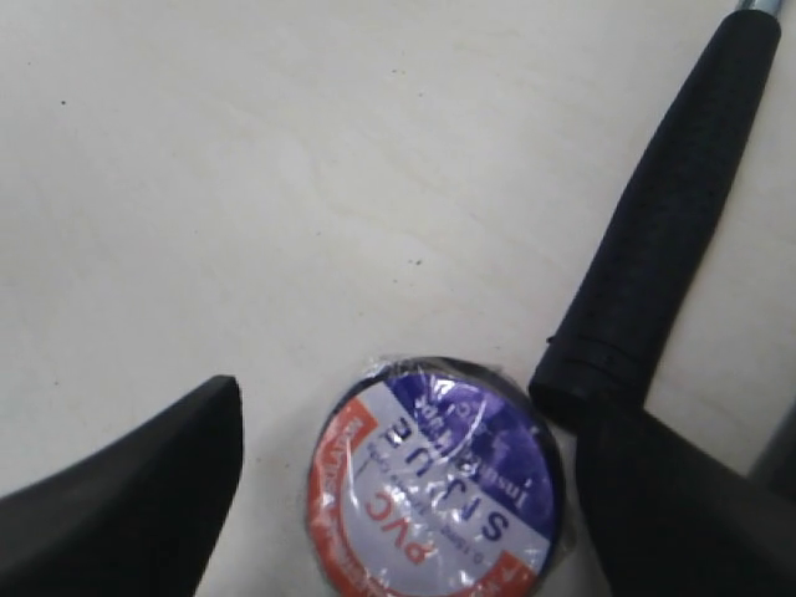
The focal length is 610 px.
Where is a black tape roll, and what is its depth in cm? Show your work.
Pixel: (435, 491)
Opposite edges: (307, 478), (561, 478)
Size in pixels = 561 − 307 = 254 px
True size ≈ 4.7 cm
Depth = focal length × true size ÷ size in pixels = 610 × 4.7 ÷ 254 = 11.3 cm
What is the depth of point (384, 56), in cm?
19.8
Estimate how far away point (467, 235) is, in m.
0.165
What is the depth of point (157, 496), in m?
0.083
